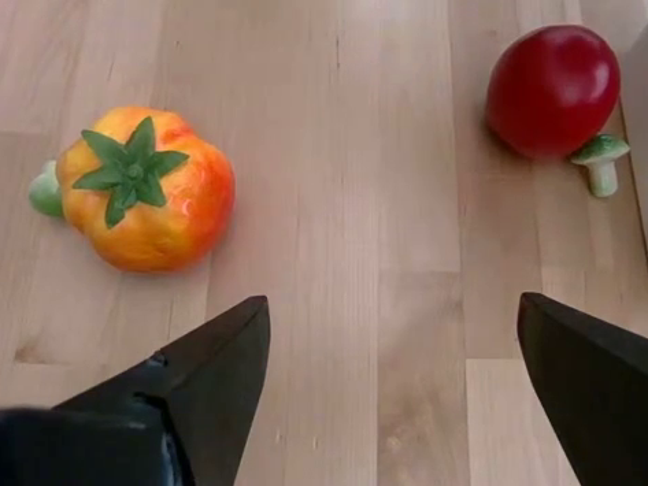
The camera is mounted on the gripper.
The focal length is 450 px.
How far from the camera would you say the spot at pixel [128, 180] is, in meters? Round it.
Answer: approx. 0.20 meters
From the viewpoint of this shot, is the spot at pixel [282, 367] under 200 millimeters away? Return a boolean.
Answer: false
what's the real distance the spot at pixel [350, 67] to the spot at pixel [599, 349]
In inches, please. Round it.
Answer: approx. 10 inches
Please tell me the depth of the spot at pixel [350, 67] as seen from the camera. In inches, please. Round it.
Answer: approx. 11 inches
